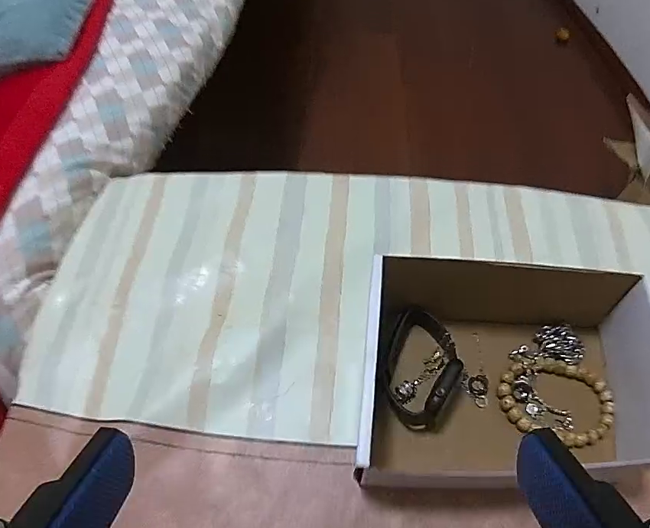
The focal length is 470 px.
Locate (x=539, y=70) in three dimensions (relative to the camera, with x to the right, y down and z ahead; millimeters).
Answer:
(660, -607, 1259)

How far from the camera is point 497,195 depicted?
37.5 cm

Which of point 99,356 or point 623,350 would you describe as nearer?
point 623,350

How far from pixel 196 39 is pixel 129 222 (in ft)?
1.091

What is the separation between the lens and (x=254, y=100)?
1184 mm

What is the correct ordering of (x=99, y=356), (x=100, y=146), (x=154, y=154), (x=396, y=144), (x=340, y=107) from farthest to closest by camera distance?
(x=340, y=107)
(x=396, y=144)
(x=154, y=154)
(x=100, y=146)
(x=99, y=356)

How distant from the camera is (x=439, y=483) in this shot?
0.726 ft

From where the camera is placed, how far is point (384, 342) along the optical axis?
0.295 m

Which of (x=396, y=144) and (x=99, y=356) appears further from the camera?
(x=396, y=144)

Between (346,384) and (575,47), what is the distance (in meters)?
1.620

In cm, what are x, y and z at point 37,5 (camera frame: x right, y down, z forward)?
(-37.8, -34.9, 46.6)

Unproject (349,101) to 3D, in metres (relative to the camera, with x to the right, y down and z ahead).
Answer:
(0.064, -0.422, 1.165)

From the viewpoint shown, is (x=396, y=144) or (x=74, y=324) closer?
(x=74, y=324)

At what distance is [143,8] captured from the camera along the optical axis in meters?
0.572

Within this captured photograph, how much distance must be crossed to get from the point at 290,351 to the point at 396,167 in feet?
2.590

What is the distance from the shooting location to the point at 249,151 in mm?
1071

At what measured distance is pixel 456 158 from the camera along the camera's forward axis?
1038 mm

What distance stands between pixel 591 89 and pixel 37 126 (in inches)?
56.48

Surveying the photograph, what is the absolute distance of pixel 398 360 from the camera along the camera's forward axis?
0.297 m

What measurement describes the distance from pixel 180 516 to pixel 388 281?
193mm

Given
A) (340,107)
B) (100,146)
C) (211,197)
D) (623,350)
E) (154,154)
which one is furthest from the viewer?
(340,107)

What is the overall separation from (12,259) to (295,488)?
0.292 meters

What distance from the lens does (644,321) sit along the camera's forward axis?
0.239 m
